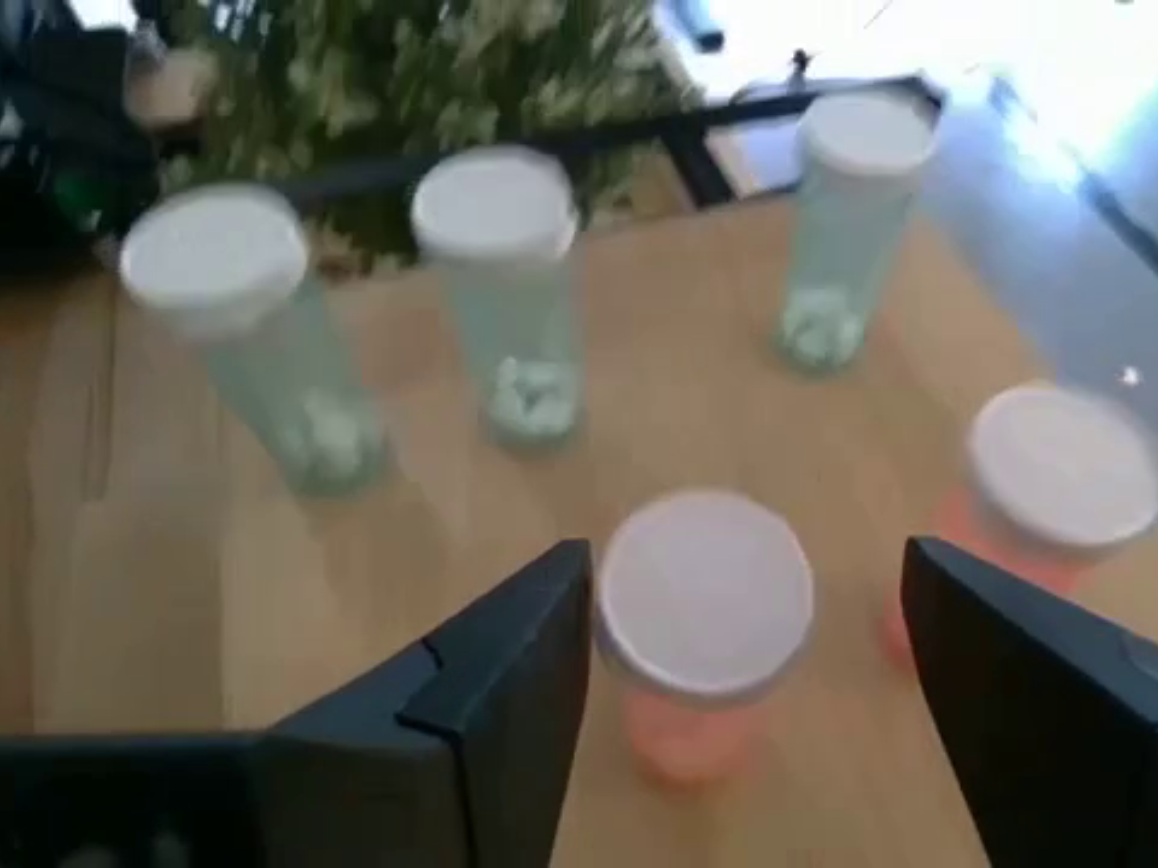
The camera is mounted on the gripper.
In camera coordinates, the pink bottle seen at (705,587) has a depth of 0.10 m.
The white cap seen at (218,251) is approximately 0.03 m in width.
